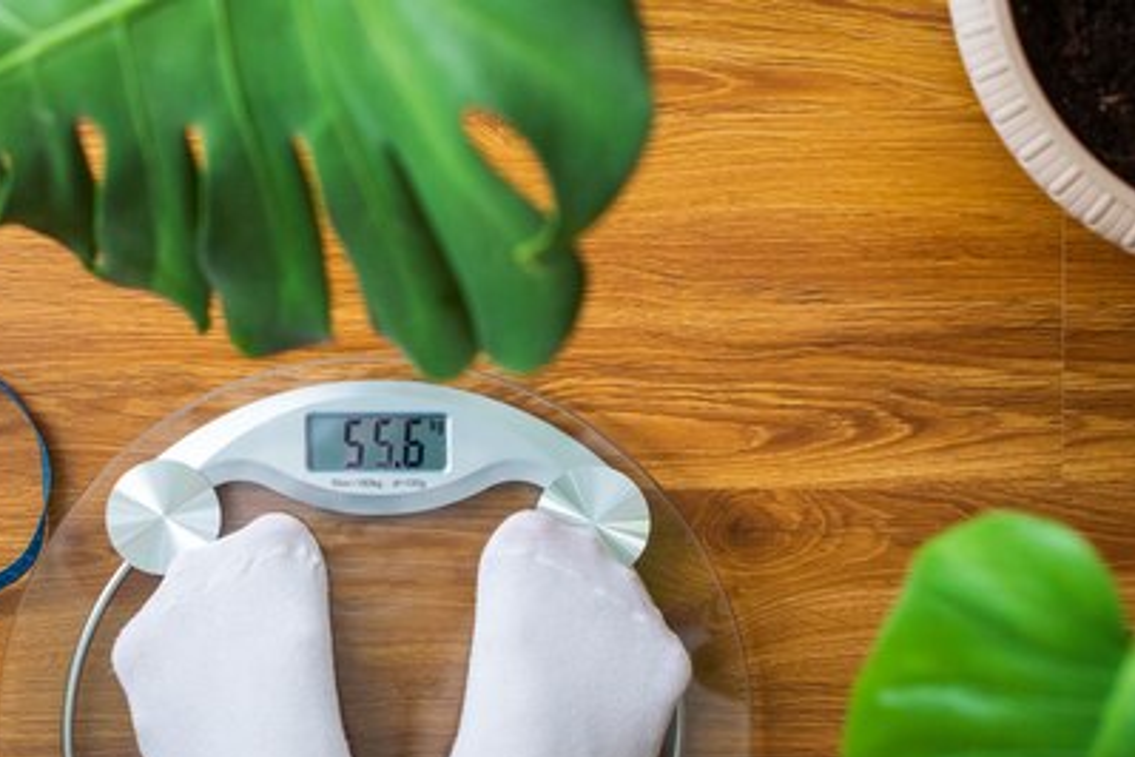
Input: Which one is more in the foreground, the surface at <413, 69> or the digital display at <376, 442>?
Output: The surface at <413, 69>
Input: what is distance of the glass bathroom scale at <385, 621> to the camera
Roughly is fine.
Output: 111 centimetres
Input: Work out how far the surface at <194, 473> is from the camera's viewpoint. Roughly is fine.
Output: 109 centimetres
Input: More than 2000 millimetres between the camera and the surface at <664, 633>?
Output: No
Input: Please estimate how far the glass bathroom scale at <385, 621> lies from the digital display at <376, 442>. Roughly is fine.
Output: 8 centimetres
